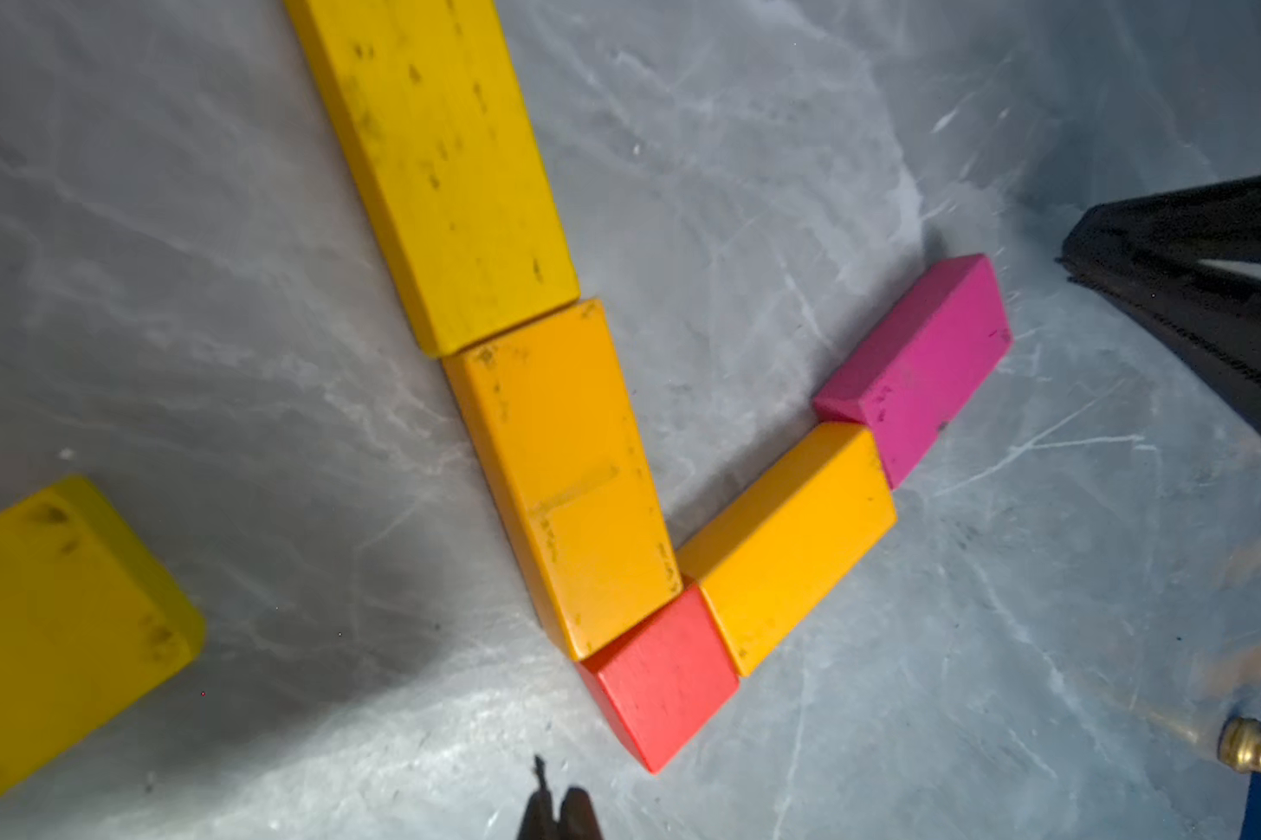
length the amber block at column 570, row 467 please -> ~6.1 cm.
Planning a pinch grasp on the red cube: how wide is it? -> ~3.1 cm.
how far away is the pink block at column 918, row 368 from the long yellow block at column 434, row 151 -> ~13.1 cm.
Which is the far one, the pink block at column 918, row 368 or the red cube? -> The pink block.
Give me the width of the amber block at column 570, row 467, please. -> ~3.1 cm.
